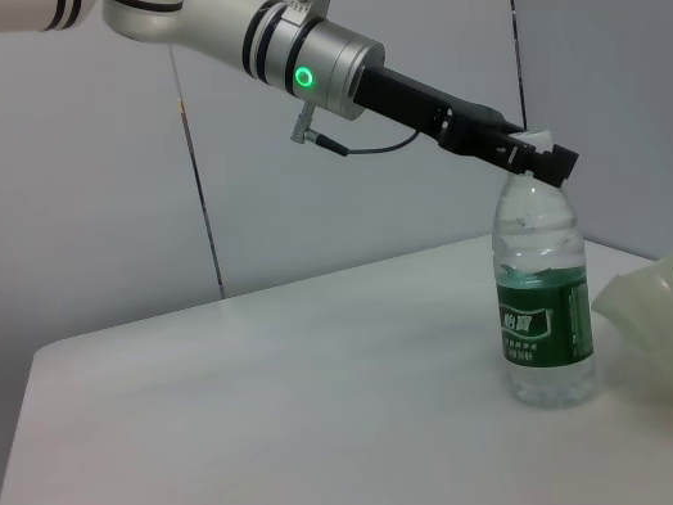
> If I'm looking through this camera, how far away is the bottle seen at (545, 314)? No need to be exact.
48 centimeters
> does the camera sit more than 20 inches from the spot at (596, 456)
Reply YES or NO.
NO
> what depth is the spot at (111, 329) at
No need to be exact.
84 centimeters
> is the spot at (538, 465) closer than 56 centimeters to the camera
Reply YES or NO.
YES
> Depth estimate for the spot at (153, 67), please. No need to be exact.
80 centimeters
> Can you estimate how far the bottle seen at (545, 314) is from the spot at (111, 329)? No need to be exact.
52 centimeters
